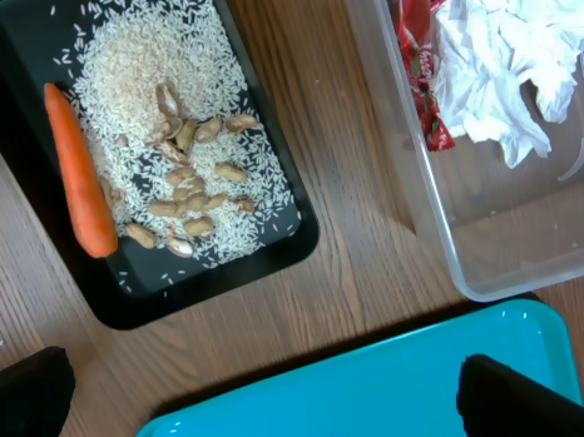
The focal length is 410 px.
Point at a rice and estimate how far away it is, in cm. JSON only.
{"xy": [158, 43], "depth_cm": 29.6}
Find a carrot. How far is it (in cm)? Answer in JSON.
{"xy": [92, 217], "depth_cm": 30.8}
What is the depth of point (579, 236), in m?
0.353
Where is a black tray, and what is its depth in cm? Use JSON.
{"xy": [8, 102], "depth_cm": 30.2}
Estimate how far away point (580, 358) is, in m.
0.383
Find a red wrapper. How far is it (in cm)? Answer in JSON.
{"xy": [414, 51], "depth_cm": 27.1}
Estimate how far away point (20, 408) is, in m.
0.076
